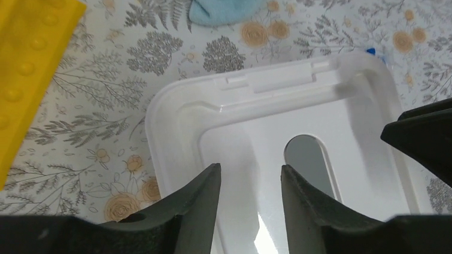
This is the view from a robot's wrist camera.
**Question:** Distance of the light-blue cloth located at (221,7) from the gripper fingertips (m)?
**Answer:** 0.272 meters.

